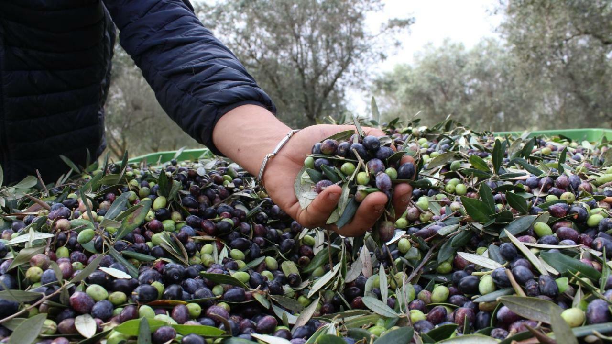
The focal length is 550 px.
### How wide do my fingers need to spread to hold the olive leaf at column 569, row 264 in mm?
13 millimeters

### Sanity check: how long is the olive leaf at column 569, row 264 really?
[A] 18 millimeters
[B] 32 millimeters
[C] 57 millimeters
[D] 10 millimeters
C

